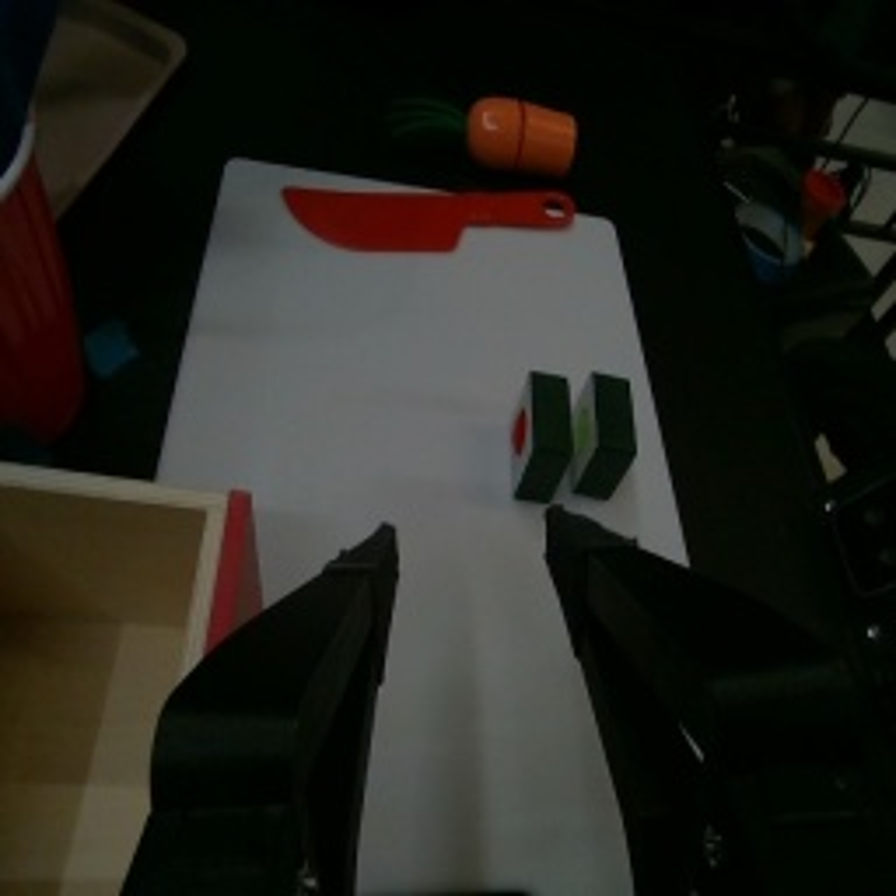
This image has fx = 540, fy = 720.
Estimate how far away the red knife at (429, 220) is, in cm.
34.9
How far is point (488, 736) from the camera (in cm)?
22.3
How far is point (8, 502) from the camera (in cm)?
14.6
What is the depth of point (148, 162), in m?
0.322
